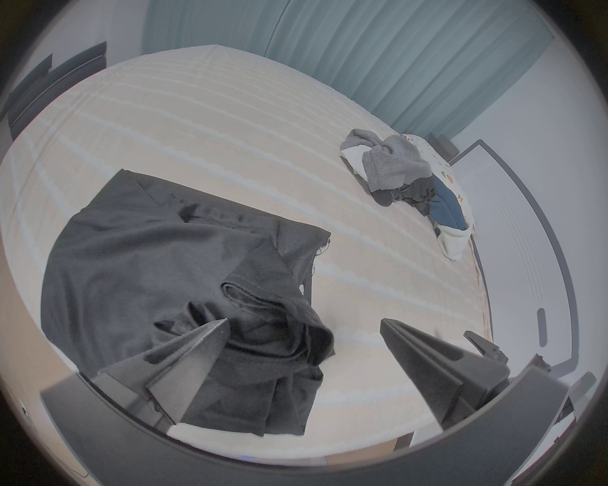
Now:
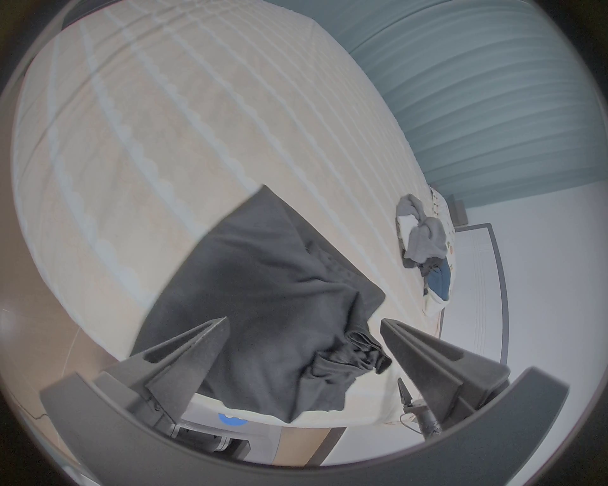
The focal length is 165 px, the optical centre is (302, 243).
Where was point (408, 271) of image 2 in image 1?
[392, 210]
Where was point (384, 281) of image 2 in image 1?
[339, 224]
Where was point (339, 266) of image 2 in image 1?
[220, 211]
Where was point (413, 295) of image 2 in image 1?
[417, 237]
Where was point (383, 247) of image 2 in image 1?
[322, 185]
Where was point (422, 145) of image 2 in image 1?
[374, 100]
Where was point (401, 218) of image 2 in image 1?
[345, 151]
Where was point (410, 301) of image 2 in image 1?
[413, 245]
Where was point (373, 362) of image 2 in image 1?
[294, 343]
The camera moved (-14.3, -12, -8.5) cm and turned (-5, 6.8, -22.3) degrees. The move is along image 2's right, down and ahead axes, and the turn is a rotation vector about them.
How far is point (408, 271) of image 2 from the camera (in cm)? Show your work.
Match in image 1: (392, 210)
Lens distortion: too large to triangulate
Depth ≈ 46.0 cm
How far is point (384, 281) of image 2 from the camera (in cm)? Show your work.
Match in image 1: (339, 224)
Lens distortion: too large to triangulate
Depth ≈ 34.5 cm
